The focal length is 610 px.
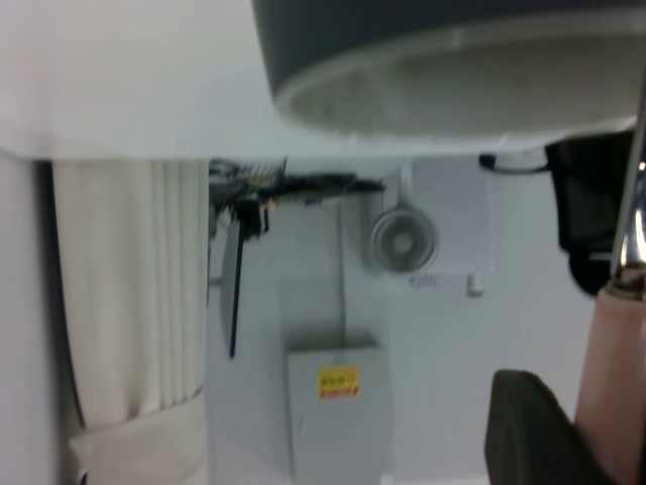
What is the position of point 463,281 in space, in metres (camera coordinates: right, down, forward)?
(0.637, 0.148, 2.686)

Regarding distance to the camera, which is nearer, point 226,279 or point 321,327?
point 226,279

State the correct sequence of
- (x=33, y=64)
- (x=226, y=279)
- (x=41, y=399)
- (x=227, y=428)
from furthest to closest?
(x=227, y=428) > (x=226, y=279) > (x=41, y=399) > (x=33, y=64)

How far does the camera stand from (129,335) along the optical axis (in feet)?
2.331

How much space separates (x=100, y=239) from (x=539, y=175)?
238.6 cm

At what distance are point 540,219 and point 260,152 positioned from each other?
230.4cm

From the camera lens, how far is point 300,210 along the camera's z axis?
8.557 feet

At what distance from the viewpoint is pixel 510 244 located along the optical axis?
2703mm

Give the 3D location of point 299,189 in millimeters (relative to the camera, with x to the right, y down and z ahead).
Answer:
(-46, -143, 1501)

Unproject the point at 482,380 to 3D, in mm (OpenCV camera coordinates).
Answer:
(722, 582, 2701)

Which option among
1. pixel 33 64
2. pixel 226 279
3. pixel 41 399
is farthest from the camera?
pixel 226 279

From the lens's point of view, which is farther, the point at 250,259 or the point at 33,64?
the point at 250,259

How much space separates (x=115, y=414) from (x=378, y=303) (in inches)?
78.72

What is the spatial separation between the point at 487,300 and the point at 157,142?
2305mm

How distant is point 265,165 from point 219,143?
622 mm

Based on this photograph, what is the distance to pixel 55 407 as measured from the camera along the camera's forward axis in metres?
0.730

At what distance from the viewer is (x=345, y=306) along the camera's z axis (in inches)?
103.80

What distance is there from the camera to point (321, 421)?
260.0 cm

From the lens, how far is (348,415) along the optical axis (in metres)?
2.611

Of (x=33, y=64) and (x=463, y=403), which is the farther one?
(x=463, y=403)

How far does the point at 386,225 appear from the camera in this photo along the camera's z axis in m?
2.188

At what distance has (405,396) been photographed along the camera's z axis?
8.735 feet

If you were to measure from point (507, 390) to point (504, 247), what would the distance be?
2703 mm
